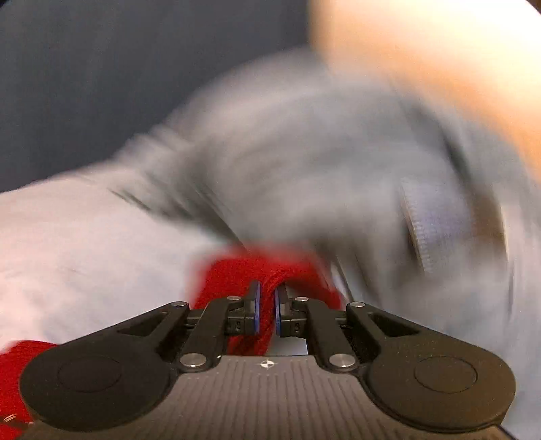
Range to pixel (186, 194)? Approximately 498mm.
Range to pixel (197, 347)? Approximately 62mm.
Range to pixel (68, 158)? Approximately 783mm.
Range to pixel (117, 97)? Approximately 791mm.
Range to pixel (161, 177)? Approximately 541mm.
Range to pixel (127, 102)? Approximately 827mm.
